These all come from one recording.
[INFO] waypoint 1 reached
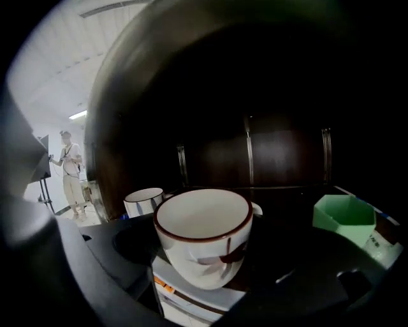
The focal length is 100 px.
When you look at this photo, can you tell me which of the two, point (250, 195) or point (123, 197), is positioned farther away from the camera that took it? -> Point (250, 195)
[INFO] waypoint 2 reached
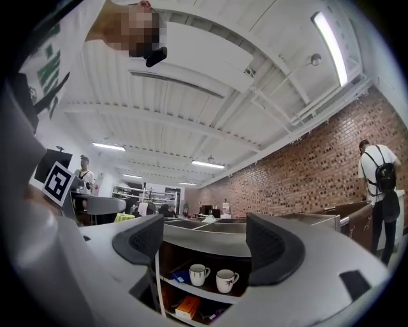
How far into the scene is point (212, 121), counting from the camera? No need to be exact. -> 2084 mm
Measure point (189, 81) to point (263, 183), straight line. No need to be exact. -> 2898 mm
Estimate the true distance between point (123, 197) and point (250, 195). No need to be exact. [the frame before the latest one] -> 447 mm
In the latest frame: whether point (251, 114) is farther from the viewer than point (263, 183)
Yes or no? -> No
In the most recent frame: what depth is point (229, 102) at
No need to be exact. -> 1624 mm
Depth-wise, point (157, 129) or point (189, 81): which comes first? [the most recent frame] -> Point (189, 81)
